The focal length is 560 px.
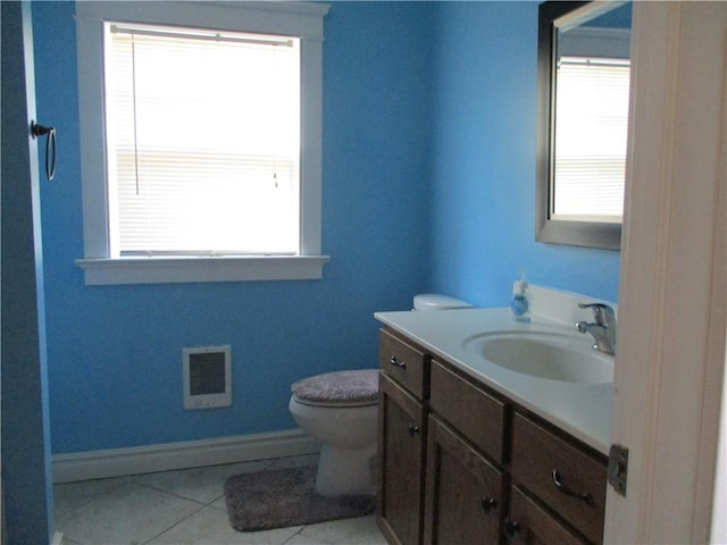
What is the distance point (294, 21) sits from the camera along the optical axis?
251 cm

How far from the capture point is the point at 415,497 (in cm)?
166

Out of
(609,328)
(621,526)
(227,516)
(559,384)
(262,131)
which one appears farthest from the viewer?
(262,131)

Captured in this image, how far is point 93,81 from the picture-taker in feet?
7.57

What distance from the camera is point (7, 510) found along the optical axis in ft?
5.58

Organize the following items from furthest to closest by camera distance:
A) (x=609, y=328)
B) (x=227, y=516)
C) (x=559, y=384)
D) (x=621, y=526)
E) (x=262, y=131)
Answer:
(x=262, y=131), (x=227, y=516), (x=609, y=328), (x=559, y=384), (x=621, y=526)

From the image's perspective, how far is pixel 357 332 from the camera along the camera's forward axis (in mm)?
2764

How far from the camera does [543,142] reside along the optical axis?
185 cm

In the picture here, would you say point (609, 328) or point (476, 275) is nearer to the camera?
point (609, 328)

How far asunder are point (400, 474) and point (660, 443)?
129cm

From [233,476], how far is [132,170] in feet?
4.60

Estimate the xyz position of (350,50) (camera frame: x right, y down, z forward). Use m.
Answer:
(-0.06, -1.03, 2.62)

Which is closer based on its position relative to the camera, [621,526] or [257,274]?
[621,526]

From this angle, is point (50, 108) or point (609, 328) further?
point (50, 108)

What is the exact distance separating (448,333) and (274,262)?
1.18 meters

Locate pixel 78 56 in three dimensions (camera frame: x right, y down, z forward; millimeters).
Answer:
(-1153, -877, 2287)

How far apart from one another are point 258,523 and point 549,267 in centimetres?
141

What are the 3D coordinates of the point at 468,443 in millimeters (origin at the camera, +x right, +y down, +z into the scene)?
(250, 406, 1341)

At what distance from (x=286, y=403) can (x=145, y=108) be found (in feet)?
4.84

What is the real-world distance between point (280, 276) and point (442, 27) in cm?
137

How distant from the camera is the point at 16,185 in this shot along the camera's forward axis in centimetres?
161

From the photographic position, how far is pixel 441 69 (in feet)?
8.63

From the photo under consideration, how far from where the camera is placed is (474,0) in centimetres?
230
